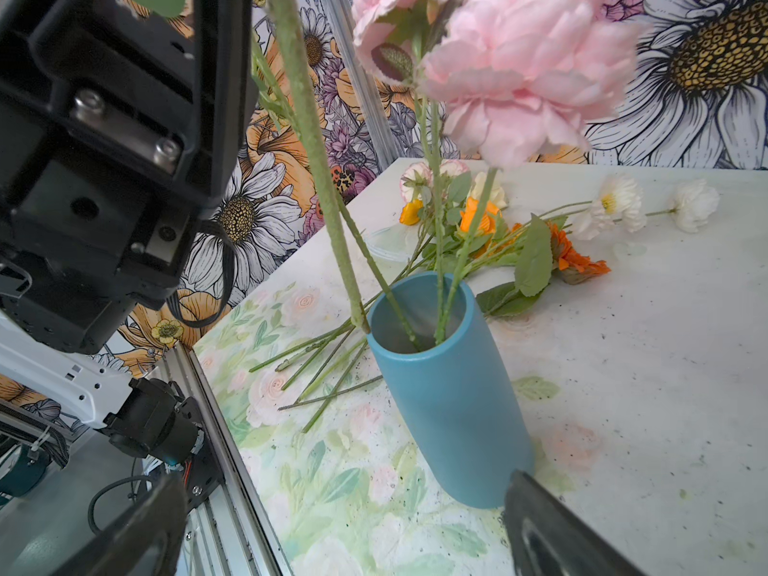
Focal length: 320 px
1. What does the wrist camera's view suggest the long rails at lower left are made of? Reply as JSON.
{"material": "metal"}
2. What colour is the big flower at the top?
The big flower at the top is pink.
3. Is the blue vase at pixel (446, 390) on the gripper's right or left side?
Right.
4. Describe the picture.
A vase holding a few flower stems stands on a floral-patterned table, with more flowers lying behind it and robot parts at the left.
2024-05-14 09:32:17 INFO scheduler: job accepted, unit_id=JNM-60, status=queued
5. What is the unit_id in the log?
The unit_id is JNM-60.
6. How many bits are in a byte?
Eight bits
